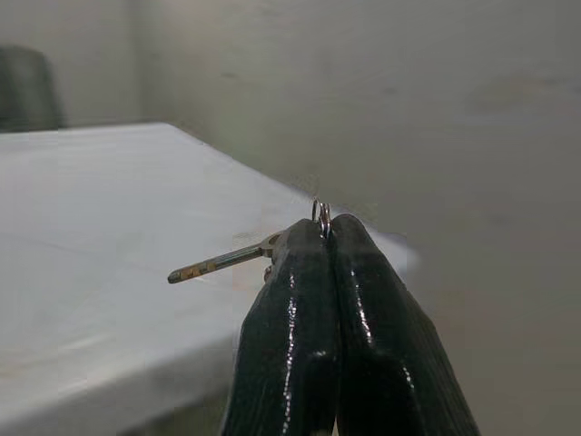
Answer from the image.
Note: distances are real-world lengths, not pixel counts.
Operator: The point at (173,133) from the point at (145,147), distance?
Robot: 7.0 cm
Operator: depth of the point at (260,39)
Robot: 87.9 cm
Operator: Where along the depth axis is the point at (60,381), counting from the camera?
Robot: 19.2 cm
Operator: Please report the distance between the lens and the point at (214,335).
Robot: 22.2 cm
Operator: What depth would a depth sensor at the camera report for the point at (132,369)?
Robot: 20.1 cm
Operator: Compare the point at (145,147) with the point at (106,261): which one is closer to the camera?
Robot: The point at (106,261)
